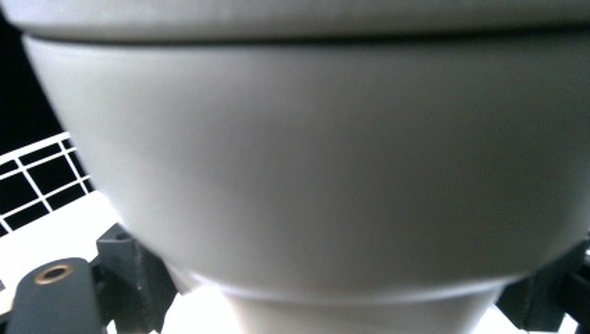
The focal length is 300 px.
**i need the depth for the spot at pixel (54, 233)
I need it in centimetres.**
21.9 centimetres

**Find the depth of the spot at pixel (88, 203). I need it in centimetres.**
24.4 centimetres

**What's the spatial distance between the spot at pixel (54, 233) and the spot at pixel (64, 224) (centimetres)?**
0.9 centimetres

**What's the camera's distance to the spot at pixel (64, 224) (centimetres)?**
22.6 centimetres

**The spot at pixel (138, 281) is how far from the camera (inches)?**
3.2 inches

